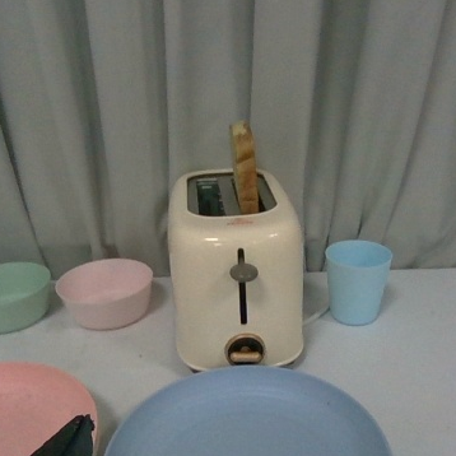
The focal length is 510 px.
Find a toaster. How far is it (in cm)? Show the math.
Pixel: (236, 265)
Edges: (171, 272), (303, 264)
Apparent size = √((303 − 171)² + (272 − 264)²) = 132 px
Real size ≈ 12.4 cm
Depth = focal length × real size / apparent size = 510 × 12.4 / 132 = 47.9 cm
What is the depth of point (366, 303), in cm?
58.1
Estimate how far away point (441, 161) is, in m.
0.623
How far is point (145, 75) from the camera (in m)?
0.559
